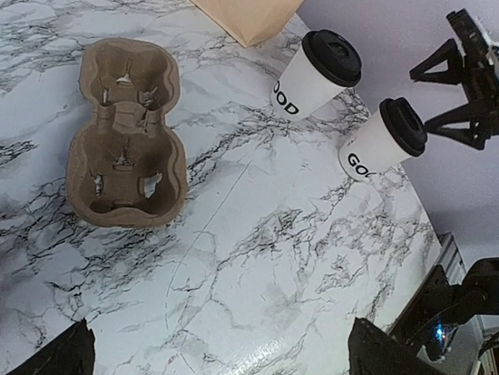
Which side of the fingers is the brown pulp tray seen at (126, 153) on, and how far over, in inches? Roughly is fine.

Left 4 inches

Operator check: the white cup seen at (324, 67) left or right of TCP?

Right

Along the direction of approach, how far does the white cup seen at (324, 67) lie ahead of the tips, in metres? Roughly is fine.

Approximately 0.29 metres

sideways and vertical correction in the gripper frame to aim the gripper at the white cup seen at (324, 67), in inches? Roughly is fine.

Right 5 inches; up 3 inches

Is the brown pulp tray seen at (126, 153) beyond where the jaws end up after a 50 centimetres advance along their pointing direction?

No

